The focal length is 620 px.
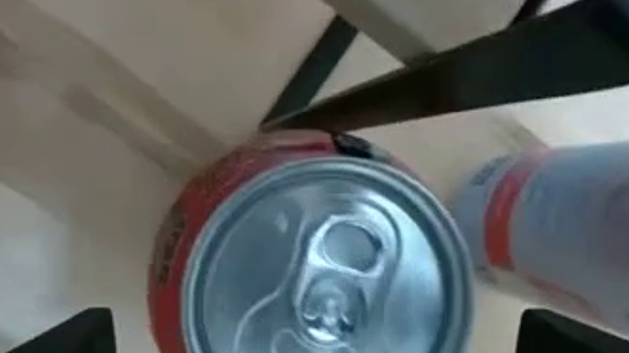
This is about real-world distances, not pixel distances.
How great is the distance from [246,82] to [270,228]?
0.130m

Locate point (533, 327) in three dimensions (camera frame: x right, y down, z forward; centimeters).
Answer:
(3.7, 2.6, 10.4)

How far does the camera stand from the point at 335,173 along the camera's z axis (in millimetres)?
111

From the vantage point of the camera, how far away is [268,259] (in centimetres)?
10.7

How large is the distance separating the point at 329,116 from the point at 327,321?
0.052 meters

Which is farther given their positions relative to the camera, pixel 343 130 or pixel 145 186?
pixel 145 186

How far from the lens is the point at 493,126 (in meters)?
0.250

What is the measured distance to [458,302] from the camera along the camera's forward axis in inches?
4.57

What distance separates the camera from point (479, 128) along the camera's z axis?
0.249 m

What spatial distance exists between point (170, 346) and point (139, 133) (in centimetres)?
12.7

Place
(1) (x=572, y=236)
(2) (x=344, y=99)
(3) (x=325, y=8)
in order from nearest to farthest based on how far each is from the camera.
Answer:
(2) (x=344, y=99) → (1) (x=572, y=236) → (3) (x=325, y=8)

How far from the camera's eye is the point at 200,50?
225 millimetres

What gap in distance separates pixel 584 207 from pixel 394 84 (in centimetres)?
8.7

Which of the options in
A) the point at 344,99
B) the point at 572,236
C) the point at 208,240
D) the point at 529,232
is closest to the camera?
the point at 208,240

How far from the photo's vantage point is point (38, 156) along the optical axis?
212 mm

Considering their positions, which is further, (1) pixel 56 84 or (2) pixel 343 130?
(1) pixel 56 84

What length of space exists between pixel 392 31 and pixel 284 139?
4.3 cm

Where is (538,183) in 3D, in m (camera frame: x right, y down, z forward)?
(0.068, 0.002, 0.192)

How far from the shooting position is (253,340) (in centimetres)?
10.6

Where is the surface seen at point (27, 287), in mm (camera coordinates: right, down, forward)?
(-102, 39, 210)

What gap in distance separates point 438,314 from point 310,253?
0.027m

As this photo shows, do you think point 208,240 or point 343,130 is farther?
point 343,130

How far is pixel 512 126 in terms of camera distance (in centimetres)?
25.2
